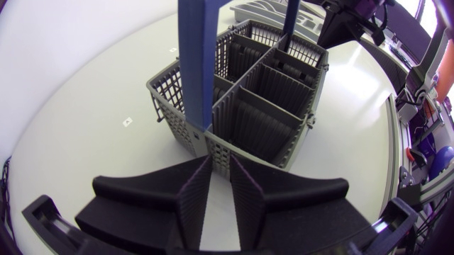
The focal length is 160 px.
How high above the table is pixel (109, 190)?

roughly 17.5 cm

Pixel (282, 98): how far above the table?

roughly 8.5 cm

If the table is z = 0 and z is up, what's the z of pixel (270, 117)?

roughly 9.4 cm

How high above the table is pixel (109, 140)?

roughly 0.0 cm

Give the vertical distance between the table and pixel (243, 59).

roughly 7.4 cm

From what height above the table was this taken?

roughly 22.1 cm

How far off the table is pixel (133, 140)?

roughly 0.0 cm

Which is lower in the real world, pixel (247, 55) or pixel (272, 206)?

pixel (247, 55)

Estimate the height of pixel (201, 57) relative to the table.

roughly 17.7 cm

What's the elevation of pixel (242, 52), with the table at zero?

roughly 8.2 cm

